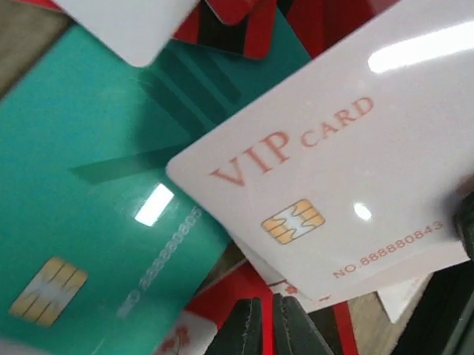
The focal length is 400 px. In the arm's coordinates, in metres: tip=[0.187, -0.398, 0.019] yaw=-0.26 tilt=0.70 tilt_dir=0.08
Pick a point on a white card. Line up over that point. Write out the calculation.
White card: pixel (340, 175)
Going straight down, the gripper lands at: (245, 305)
Offset right in the image ≈ 0.002 m
Offset up in the image ≈ 0.039 m
Image right, in the arm's axes = (cos(yaw), sin(yaw)) = (cos(-0.26), sin(-0.26)) = (0.966, -0.257)
Image up, in the arm's axes = (-sin(yaw), cos(yaw)) = (0.257, 0.966)
Move = offset right × image right + offset up × image up = 0.002 × (0.966, -0.257) + 0.039 × (0.257, 0.966) = (0.012, 0.037) m
Target = tip + move = (0.187, -0.398) + (0.012, 0.037) = (0.199, -0.361) m
Distance to move = √(0.012² + 0.037²) = 0.039 m
Lined up before the move (within 0.02 m)? 0.039 ≥ 0.02, so no
